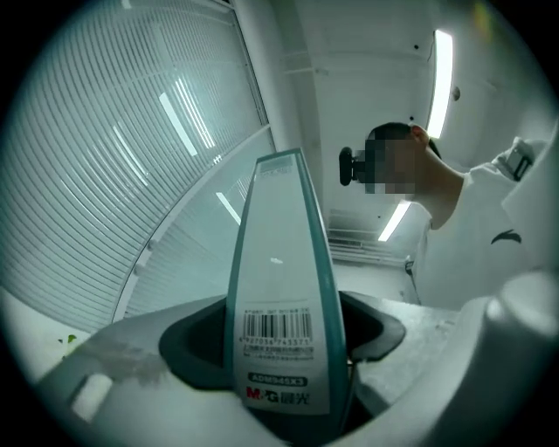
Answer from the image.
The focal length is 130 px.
the surface at (x=350, y=226) camera distance = 9.4 ft.
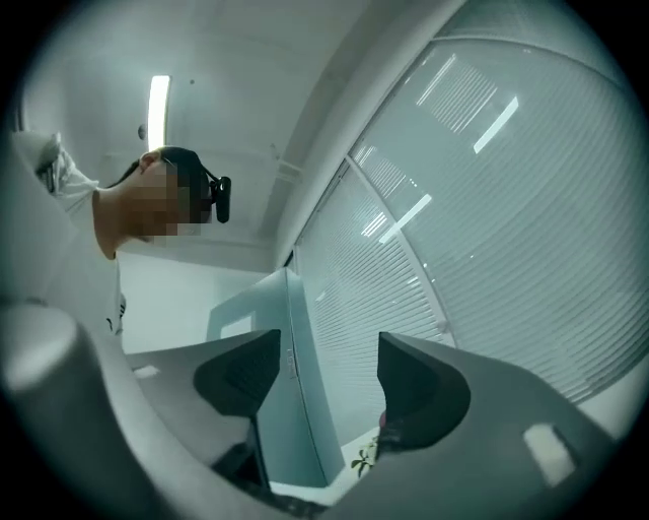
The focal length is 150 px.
the surface at (x=272, y=203) camera distance = 7.3 ft.
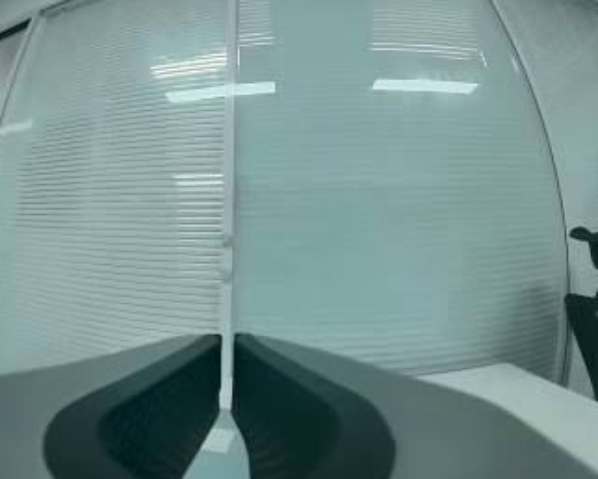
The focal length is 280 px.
the surface at (x=398, y=316) camera distance = 2.5 ft.
